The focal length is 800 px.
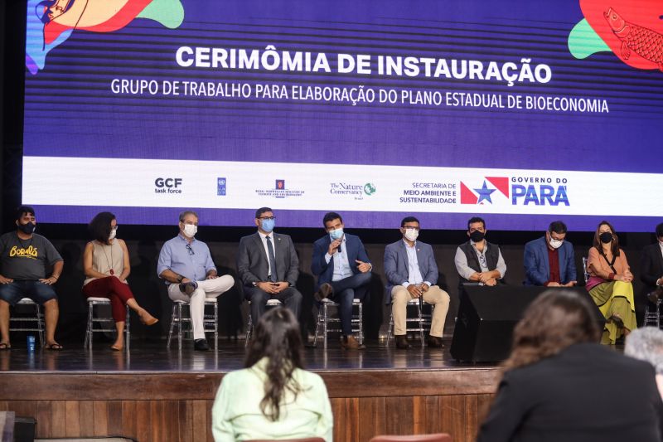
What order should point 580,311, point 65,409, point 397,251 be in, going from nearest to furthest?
1. point 580,311
2. point 65,409
3. point 397,251

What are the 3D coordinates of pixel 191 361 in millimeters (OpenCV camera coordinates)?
(-864, 867, 4945)

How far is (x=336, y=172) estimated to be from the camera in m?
6.60

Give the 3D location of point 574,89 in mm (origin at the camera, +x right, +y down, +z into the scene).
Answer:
(2144, -1154, 7043)

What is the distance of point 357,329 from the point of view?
680 cm

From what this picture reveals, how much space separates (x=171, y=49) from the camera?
650 centimetres

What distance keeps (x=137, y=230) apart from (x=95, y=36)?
65.0 inches

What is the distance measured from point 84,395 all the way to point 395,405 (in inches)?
63.7

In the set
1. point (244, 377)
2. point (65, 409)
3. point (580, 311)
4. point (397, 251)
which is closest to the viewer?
point (580, 311)

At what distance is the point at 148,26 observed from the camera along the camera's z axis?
21.3 feet

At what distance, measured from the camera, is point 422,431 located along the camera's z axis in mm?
4227

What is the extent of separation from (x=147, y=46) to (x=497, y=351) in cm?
378

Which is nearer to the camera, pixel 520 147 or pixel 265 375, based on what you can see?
pixel 265 375

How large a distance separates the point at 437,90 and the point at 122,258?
116 inches

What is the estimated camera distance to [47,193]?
20.5 feet

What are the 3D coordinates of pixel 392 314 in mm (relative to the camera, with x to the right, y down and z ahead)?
(487, 748, 6387)

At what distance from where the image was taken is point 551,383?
1654mm

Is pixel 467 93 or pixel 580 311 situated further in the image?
pixel 467 93

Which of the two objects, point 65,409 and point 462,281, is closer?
point 65,409

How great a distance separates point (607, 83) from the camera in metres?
7.10

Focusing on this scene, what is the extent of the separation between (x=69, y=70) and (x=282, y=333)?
15.4 feet

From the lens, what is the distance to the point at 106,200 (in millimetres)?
6324

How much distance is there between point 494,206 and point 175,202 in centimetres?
267
